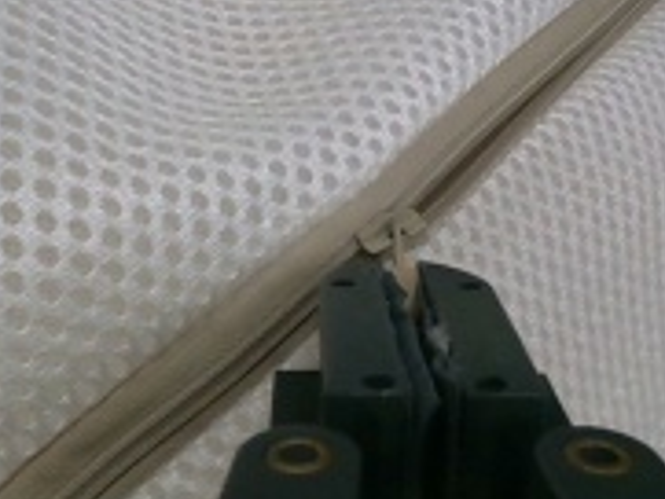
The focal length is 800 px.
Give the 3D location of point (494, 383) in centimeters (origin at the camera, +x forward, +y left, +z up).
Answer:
(8.1, -1.6, -1.4)

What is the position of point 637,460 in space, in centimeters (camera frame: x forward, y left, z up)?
(6.9, -2.7, -1.9)

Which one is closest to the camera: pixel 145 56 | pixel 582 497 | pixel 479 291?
pixel 582 497

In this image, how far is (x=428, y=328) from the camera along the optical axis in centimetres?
10.0

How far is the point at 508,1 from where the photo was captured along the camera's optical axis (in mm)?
180

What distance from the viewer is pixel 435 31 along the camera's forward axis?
169 mm

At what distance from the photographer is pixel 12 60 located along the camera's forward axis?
0.129 metres

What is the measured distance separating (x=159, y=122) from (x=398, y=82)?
0.049 m

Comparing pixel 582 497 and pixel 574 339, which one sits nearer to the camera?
pixel 582 497

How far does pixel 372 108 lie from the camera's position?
0.502ft

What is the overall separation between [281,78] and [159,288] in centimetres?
5.8

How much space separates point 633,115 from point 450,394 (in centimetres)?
14.1

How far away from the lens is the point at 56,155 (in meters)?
0.121

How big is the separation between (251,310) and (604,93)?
0.114 m

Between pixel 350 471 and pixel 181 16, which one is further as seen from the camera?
pixel 181 16

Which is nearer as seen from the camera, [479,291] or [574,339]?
[479,291]

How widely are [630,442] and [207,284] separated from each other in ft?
0.229

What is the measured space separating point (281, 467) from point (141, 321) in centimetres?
5.3

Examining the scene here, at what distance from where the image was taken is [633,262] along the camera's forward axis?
0.610ft

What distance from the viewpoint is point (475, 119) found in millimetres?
172

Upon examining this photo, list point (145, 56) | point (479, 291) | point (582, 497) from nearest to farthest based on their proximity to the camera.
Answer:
point (582, 497) → point (479, 291) → point (145, 56)

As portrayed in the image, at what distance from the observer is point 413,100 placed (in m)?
0.160

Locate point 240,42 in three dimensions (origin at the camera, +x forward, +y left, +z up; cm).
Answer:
(16.5, 1.9, 4.3)
